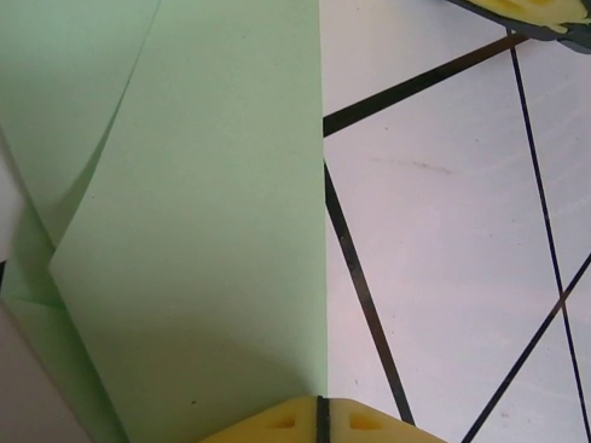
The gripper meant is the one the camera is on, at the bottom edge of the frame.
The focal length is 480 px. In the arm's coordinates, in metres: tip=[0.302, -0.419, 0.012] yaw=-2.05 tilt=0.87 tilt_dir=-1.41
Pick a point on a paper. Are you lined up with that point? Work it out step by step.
Paper: at (187, 267)
Spot straight below the gripper: (306, 417)
Offset right in the picture ≈ -0.027 m
Offset up in the picture ≈ 0.031 m
Picture right, in the arm's axes = (cos(yaw), sin(yaw)) = (cos(-2.05), sin(-2.05)) = (-0.461, -0.887)
Picture up, in the arm's axes = (-sin(yaw), cos(yaw)) = (0.887, -0.461)
Move = offset right * picture right + offset up * picture up = -0.027 * (-0.461, -0.887) + 0.031 * (0.887, -0.461) = (0.040, 0.010) m
Goal = tip + move = (0.302, -0.419) + (0.040, 0.010) = (0.342, -0.409) m
Length of the move = sqrt(0.040^2 + 0.010^2) = 0.041 m
Lined up (within 0.02 m)? 0.041 >= 0.02, so no
